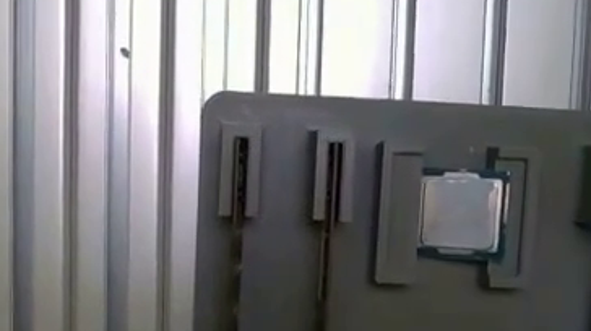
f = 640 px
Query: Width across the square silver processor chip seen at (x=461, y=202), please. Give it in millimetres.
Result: Approx. 32 mm
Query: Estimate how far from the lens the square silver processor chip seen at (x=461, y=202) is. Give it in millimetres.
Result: Approx. 259 mm
